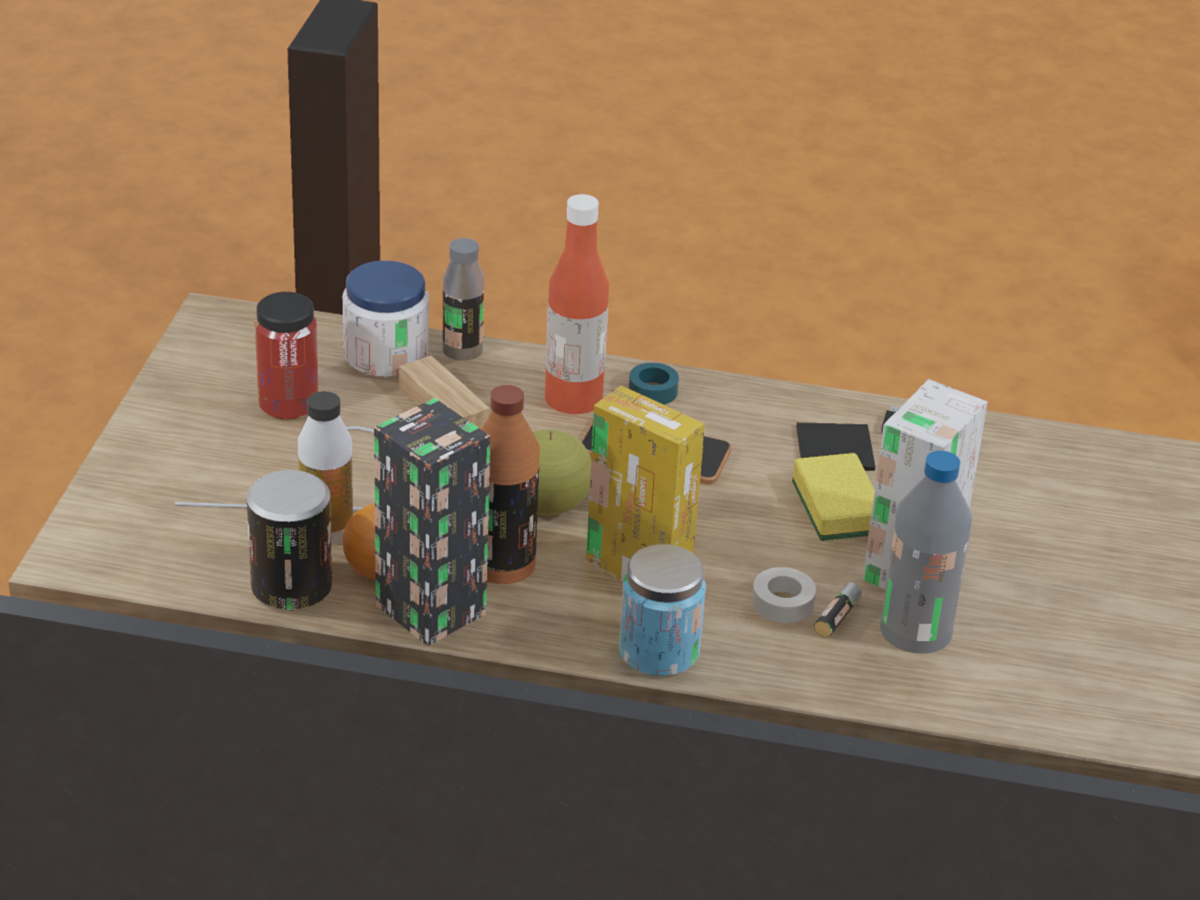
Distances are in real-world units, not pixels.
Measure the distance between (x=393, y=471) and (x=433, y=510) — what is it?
0.166 feet

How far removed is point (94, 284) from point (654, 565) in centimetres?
227.3

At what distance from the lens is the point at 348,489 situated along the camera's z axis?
7.472 feet

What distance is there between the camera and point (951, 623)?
2210 millimetres

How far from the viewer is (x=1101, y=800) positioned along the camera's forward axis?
1.802 metres

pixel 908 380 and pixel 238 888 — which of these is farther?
pixel 908 380

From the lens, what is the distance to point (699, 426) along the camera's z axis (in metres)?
2.168

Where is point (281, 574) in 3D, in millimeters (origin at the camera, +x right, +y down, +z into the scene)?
(-285, 111, 2192)

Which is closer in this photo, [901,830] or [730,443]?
[901,830]

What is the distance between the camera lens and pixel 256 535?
217.9cm

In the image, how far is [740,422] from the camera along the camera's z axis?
2.491m

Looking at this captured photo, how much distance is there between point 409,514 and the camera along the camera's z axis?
2125mm

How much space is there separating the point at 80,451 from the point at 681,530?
71.29 inches

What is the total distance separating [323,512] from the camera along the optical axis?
7.136ft

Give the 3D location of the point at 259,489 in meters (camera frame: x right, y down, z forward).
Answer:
(-0.303, 0.035, 2.185)

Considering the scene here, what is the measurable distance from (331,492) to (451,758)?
0.431 meters
